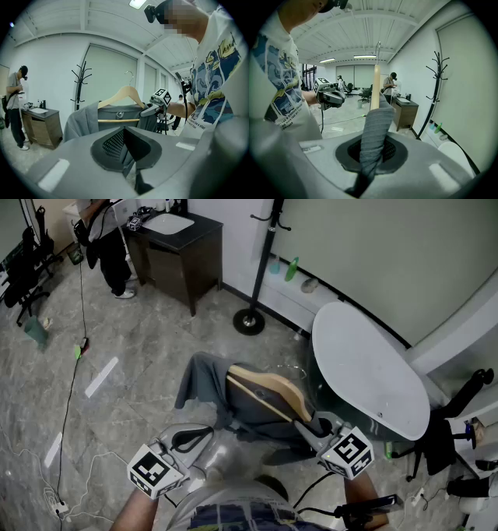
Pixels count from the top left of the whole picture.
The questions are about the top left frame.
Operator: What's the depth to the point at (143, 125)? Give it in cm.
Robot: 27.3 centimetres.
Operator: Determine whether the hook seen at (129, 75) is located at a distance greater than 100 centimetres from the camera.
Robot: Yes.
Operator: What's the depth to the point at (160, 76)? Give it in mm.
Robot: 2387 millimetres.
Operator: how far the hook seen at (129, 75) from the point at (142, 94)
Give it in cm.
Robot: 68.9 centimetres.
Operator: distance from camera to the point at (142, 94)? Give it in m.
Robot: 1.660 metres.
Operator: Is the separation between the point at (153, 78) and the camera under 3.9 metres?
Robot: Yes.
